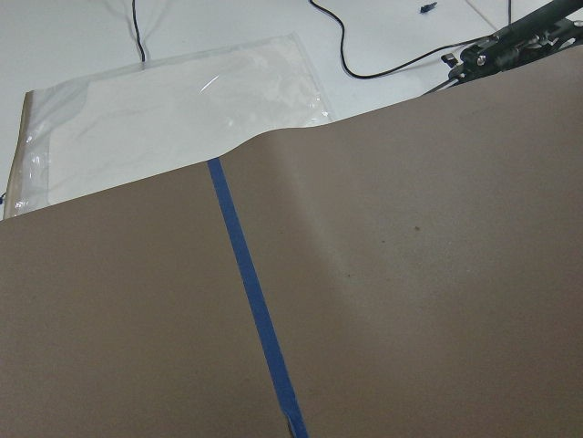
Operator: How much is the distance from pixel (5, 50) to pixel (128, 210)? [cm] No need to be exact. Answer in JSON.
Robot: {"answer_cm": 48}
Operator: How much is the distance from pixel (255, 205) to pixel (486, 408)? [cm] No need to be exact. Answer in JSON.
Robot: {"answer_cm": 20}
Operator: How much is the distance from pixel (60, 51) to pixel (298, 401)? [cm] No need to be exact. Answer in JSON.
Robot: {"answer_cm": 60}
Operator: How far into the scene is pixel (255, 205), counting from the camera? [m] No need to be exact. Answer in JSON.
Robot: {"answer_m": 0.32}
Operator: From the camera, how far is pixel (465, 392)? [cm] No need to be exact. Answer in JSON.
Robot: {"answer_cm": 24}
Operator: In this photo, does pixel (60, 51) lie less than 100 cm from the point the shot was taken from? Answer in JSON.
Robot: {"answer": true}
